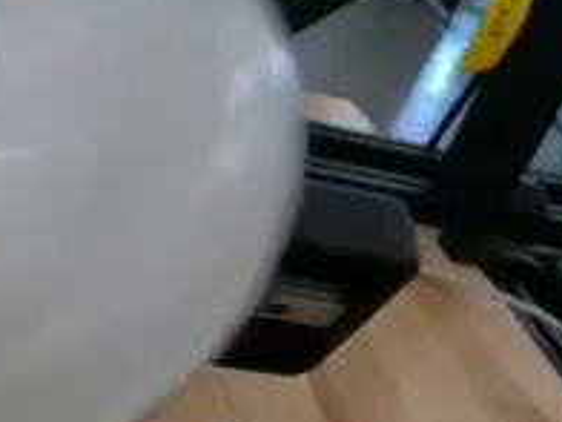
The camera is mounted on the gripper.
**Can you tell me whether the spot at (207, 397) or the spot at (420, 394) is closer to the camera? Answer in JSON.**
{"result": "spot at (207, 397)"}

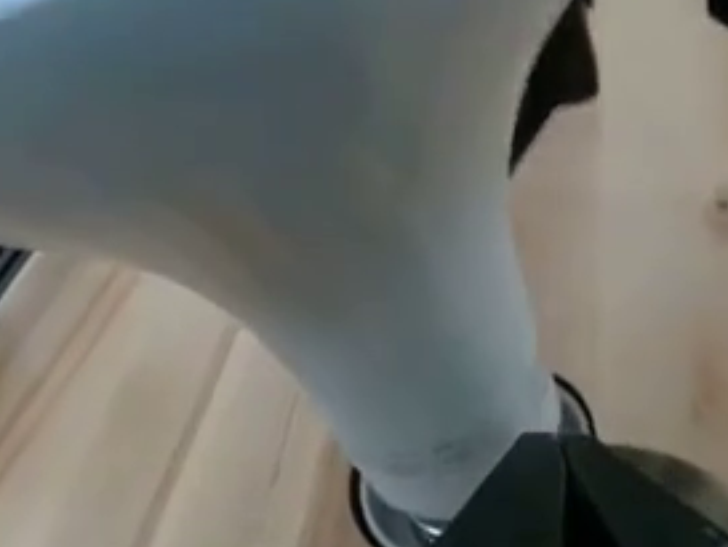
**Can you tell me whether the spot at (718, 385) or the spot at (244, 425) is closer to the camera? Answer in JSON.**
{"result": "spot at (718, 385)"}

